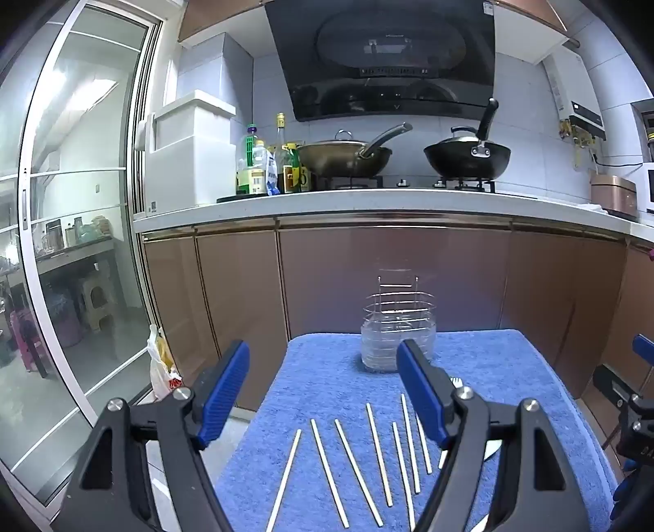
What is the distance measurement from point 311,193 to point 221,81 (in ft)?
2.403

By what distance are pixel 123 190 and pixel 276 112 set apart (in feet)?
2.616

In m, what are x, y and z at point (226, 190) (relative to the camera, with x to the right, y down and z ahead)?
(-0.312, -0.270, 0.728)

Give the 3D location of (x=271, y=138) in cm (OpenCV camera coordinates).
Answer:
(-25.0, -64.8, 104.9)

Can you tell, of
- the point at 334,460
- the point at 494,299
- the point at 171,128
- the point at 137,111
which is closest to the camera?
the point at 334,460

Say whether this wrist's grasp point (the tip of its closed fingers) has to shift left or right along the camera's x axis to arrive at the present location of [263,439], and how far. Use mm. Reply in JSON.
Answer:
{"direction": "left", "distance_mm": 91}

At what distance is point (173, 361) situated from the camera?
0.832m

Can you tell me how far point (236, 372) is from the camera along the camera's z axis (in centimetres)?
9.7

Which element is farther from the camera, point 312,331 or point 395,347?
point 312,331

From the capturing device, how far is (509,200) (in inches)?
17.08

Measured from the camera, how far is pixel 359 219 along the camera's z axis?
1.752ft

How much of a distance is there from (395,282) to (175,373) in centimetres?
90.0

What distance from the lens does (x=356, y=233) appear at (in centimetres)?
54.6

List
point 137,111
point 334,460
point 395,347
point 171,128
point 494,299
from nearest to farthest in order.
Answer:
point 334,460 < point 395,347 < point 494,299 < point 171,128 < point 137,111

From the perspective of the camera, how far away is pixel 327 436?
0.317 meters

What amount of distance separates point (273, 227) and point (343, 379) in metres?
0.373

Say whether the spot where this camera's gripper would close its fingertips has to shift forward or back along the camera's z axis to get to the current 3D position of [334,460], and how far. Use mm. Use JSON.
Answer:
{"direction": "forward", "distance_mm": 141}

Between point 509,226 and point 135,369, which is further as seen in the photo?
point 135,369

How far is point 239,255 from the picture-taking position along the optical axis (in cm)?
62.3

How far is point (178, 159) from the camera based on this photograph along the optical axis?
583 mm

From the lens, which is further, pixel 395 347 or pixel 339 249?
pixel 339 249

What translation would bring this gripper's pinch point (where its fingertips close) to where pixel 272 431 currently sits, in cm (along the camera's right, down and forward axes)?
(-7.9, 20.5, 19.8)

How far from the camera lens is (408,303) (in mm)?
566

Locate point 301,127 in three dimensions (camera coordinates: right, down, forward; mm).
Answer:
(-103, -678, 1010)

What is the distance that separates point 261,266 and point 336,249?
7.73 inches

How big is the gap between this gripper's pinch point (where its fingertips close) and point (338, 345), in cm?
45.1

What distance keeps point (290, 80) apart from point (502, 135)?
982 millimetres
